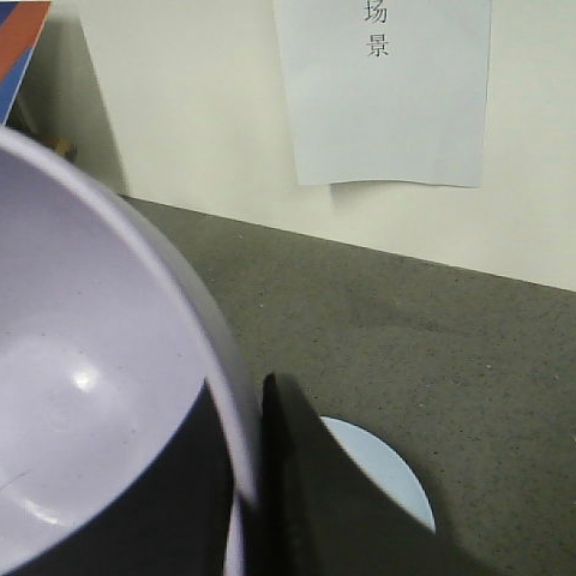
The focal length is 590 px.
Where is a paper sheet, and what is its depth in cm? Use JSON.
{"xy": [385, 77], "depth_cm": 60.7}
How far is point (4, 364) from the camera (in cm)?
16.2
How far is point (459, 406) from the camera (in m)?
0.556
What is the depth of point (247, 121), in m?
0.791
